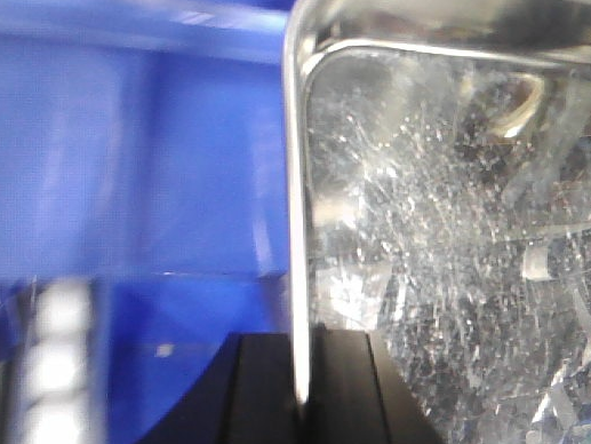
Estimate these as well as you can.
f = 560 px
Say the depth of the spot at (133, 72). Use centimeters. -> 21.2 cm
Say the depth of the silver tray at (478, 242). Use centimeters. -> 18.9 cm
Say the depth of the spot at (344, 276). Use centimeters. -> 17.1 cm
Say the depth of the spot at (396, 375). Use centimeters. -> 10.0 cm
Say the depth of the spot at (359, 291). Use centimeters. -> 17.2 cm
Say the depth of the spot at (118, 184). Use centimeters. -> 26.6 cm
